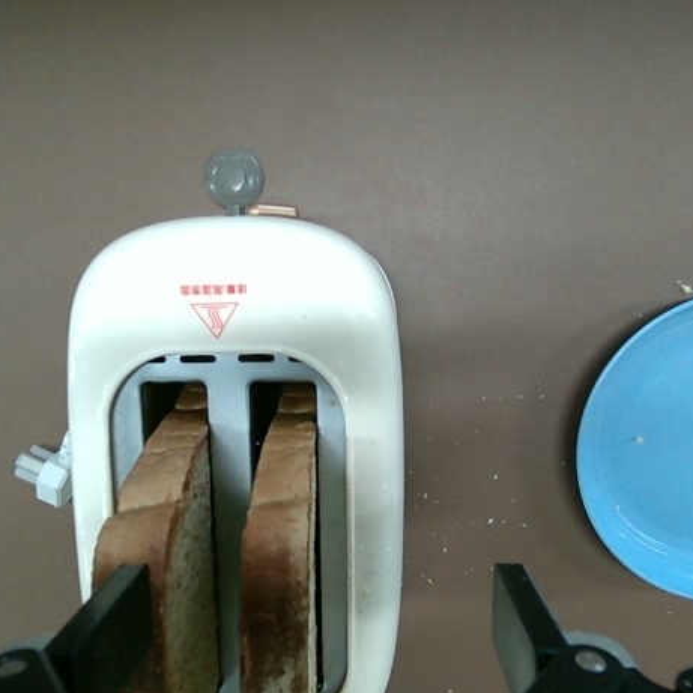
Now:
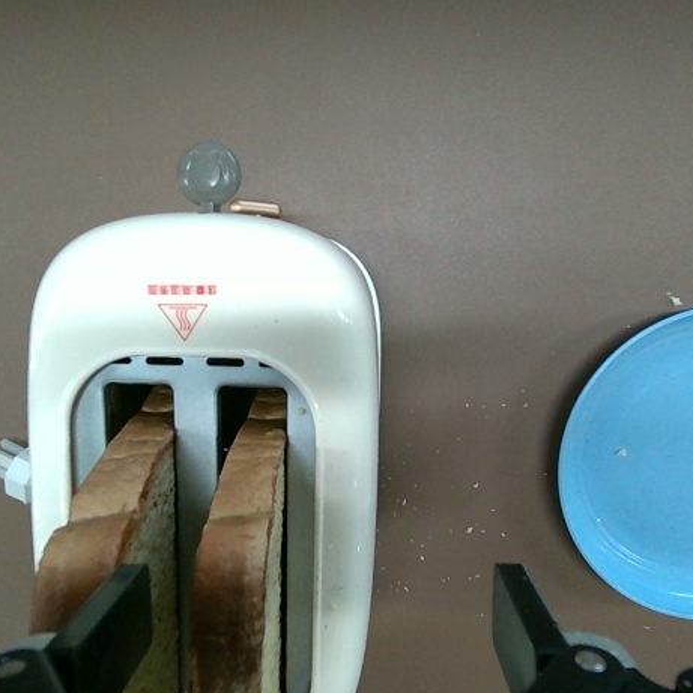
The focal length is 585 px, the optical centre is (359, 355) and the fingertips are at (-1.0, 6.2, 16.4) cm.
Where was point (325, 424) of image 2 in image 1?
[354, 414]
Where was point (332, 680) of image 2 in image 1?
[367, 665]
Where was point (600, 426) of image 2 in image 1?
[616, 414]
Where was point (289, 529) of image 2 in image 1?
[321, 518]
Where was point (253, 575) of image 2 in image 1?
[297, 555]
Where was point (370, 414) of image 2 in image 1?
[396, 403]
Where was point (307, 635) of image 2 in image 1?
[342, 620]
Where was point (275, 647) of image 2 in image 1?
[314, 630]
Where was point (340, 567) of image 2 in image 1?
[372, 553]
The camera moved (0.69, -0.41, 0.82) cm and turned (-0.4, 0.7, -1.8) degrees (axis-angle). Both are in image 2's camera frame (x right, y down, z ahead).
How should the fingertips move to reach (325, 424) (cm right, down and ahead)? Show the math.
Same point in image 1: (354, 414)
Lens distortion: small
Without the rotation = (354, 414) rotated by (0.4, -0.7, 1.8) degrees = (345, 410)
Disparity in x = 345 - 325 = 20 px
Pixels from centre = 345 - 359 = -14 px
Depth = (focal length × move right - pixels from centre × move ahead) / disparity = (585 × 0.69 - (-14) × 0.82) / 20 = (403.65 - (-11.48)) / 20 = 415.13 / 20 = 20.8 cm
Right of the camera = (x - centre x) × depth / focal length = (325 - 359) × 20.8 / 585 = -1.2 cm
Down from the camera = (y - centre y) × depth / focal length = (424 - 355) × 20.8 / 585 = 2.5 cm
Offset = (right, down, depth) - fingertips = (-1.2, 2.5, 20.8) - (-1.0, 6.2, 16.4) = (-0.2, -3.7, 4.4) cm
Would closing now pinch that exact spot? no
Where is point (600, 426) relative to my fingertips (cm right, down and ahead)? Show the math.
Same point in image 1: (616, 414)
Lens distortion: small
Without the rotation = (616, 414) rotated by (0.4, -0.7, 1.8) degrees = (605, 417)
Disparity in y = 417 - 426 = -9 px, too small to triangulate
Depth ≈ 36.1 cm
Right of the camera = (x - centre x) × depth / focal length = (600 - 359) × 36.1 / 585 = 14.9 cm
Down from the camera = (y - centre y) × depth / focal length = (426 - 355) × 36.1 / 585 = 4.4 cm
Offset = (right, down, depth) - fingertips = (14.9, 4.4, 36.1) - (-1.0, 6.2, 16.4) = (15.9, -1.8, 19.7) cm
Would closing now pinch that exact spot? no
